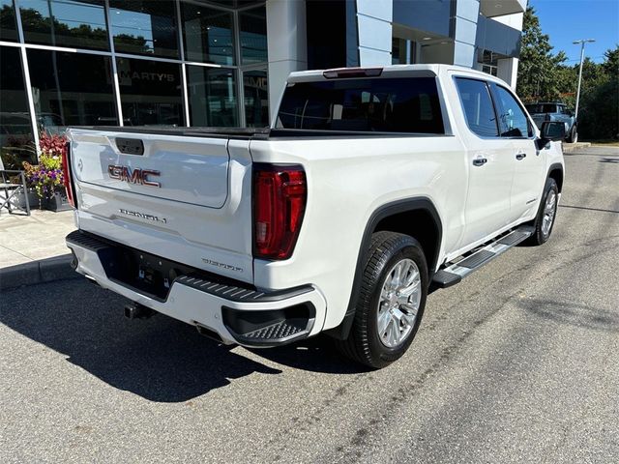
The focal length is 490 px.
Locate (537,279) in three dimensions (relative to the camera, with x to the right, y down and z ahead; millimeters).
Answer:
(2374, 499, 5078)

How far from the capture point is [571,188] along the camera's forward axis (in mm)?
11156

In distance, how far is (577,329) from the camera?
3895 mm

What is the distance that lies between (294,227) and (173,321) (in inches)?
84.9

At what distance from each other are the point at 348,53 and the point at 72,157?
7937 millimetres

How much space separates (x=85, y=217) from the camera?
3492 mm

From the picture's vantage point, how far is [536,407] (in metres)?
2.88

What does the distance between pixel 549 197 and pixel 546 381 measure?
363 cm

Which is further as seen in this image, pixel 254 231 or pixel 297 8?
pixel 297 8

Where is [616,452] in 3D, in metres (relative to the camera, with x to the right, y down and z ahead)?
(1.57, 1.13, 2.49)

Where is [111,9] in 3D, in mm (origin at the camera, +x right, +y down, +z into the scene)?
(-4038, -4551, 9945)

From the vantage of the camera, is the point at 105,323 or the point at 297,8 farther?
the point at 297,8

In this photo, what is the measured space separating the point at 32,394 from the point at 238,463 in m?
1.50

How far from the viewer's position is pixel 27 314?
4215 mm

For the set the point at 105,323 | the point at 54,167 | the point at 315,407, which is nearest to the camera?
the point at 315,407

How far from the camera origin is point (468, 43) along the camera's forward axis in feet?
49.8

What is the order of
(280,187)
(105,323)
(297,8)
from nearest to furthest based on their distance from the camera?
(280,187) → (105,323) → (297,8)

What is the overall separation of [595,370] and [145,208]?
123 inches

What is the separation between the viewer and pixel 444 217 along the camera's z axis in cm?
352

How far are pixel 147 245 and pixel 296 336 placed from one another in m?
1.12

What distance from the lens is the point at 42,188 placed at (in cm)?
784

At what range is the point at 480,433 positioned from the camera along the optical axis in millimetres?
2652

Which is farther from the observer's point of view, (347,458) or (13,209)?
(13,209)
